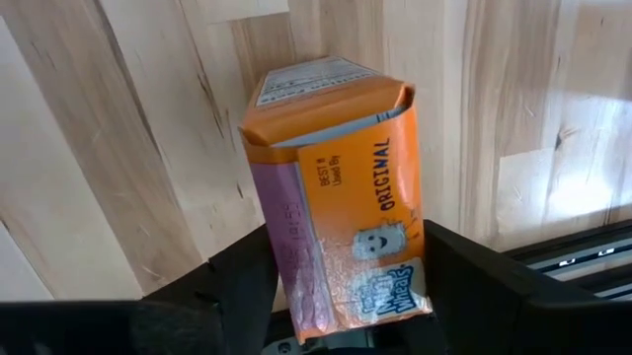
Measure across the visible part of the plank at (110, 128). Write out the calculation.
Physical span ≈ 4.6 cm
Edges: (71, 148), (144, 112)
Apparent span = √((144 − 71)² + (148 − 112)²) = 81 px
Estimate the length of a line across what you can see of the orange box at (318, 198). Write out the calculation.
Physical span ≈ 3.9 cm
Edges: (264, 212), (418, 175)
Apparent span = √((418 − 264)² + (212 − 175)²) = 158 px
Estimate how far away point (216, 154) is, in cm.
19.2
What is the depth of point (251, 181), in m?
0.203
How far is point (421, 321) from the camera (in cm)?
21.6
